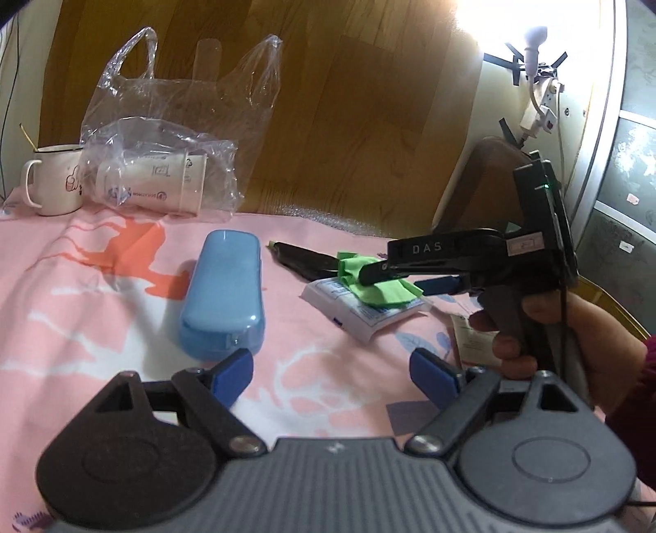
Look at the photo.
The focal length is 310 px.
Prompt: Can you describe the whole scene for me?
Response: A pink patterned cloth covers a surface holding a blue case, a white packet with a green cloth on it, a mug, and a cup in a clear plastic bag. Black gripper jaws with blue tips reach in from the bottom, and a hand holds another black gripping device on the right. Behind them is a brown wood-look panel.

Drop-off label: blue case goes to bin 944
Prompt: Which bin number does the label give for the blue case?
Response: The label says the blue case goes to bin 944.

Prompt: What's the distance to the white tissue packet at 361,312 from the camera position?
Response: The camera is separated from the white tissue packet at 361,312 by 24.5 cm.

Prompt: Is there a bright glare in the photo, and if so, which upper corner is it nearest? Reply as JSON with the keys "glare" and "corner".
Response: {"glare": true, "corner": "upper right"}

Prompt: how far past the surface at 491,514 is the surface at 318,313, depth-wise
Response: Relative to the surface at 491,514, the surface at 318,313 is further back by 21.8 cm.

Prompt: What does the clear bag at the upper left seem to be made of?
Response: Thin, see-through plastic

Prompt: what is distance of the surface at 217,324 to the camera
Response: The camera sees the surface at 217,324 at a depth of 16.2 cm.

